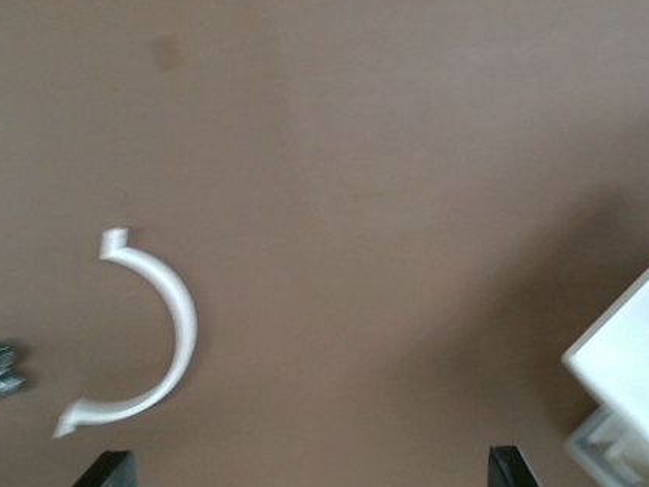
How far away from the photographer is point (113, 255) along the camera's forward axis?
1.811 ft

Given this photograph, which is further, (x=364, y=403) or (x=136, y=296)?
(x=364, y=403)

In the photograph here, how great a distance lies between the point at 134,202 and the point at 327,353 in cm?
23.2

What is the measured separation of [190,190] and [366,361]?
23.8cm

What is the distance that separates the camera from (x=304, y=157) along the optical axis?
566mm

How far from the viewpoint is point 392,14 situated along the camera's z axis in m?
0.559

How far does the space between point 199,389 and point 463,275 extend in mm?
281

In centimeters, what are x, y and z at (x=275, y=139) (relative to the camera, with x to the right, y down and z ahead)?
(-4.6, -9.7, 56.1)

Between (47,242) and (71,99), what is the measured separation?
0.131m

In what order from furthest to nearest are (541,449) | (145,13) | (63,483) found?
(541,449) → (63,483) → (145,13)

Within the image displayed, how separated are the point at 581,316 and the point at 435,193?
20.8cm

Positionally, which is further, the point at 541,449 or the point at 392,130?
the point at 541,449

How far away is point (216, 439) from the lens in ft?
1.930

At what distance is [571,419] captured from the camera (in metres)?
0.628

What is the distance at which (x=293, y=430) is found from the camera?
0.596 m

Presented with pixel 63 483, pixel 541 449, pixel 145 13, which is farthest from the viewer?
pixel 541 449

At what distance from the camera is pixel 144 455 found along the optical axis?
22.90 inches

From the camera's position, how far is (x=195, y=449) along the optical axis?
23.10 inches

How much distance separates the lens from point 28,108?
21.07 inches

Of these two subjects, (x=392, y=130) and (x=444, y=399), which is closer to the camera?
(x=392, y=130)

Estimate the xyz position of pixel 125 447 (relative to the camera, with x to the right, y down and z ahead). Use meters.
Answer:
(-0.189, 0.195, 0.579)

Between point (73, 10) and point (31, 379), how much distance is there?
0.336 metres

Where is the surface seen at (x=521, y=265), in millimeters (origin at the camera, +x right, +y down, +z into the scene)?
(202, 23, 602)
